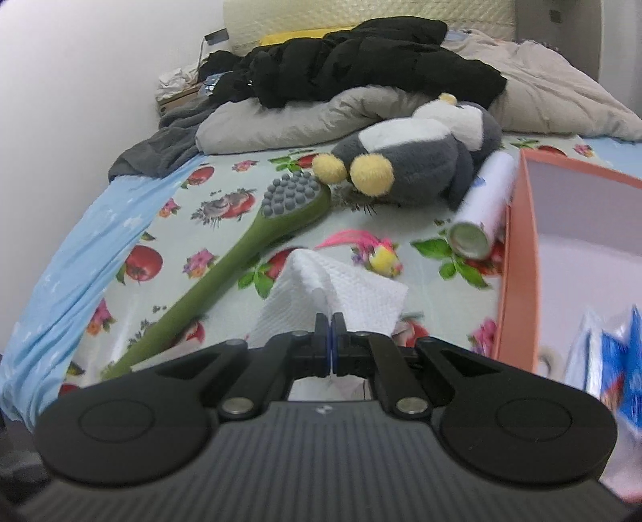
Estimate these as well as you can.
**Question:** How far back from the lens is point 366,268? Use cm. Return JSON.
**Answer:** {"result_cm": 35.1}

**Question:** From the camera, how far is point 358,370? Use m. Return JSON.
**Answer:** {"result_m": 0.099}

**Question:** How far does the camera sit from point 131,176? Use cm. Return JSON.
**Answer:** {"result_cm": 74.8}

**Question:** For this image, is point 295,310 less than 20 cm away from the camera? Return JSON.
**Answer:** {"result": true}

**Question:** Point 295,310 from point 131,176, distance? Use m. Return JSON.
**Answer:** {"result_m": 0.861}

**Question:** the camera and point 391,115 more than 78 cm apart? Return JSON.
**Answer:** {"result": false}

